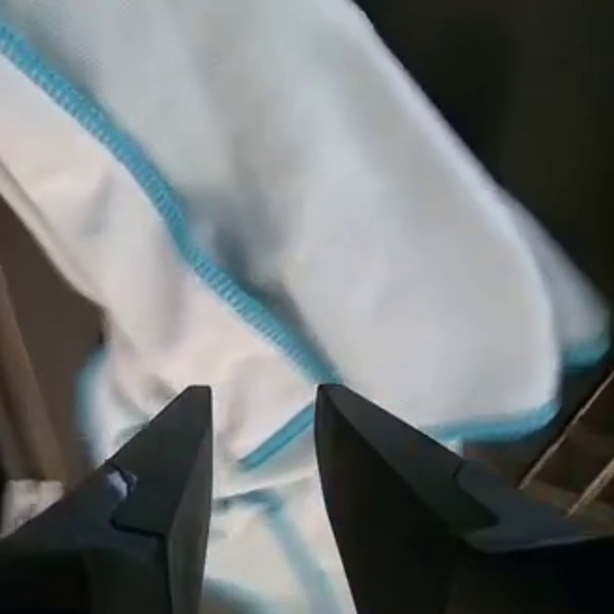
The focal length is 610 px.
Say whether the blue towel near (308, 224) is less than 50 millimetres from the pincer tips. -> No.
